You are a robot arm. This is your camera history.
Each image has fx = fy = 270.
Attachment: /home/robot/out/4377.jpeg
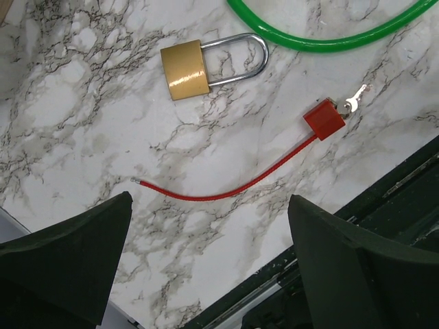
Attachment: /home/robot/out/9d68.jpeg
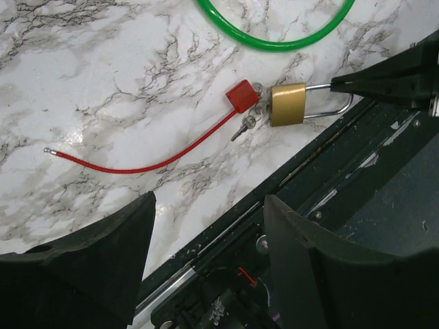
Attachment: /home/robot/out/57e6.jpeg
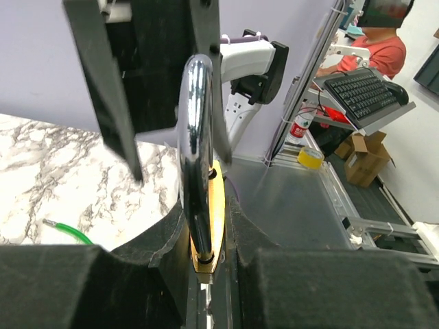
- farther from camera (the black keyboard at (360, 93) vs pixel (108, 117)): the black keyboard at (360, 93)
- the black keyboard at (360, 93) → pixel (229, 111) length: 0.389 m
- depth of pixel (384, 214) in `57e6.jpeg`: 2.328 m
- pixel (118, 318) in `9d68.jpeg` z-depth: 0.097 m
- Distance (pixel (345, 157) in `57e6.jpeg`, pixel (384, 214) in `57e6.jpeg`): 0.689 m
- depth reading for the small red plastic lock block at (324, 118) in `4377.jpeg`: 0.281 m
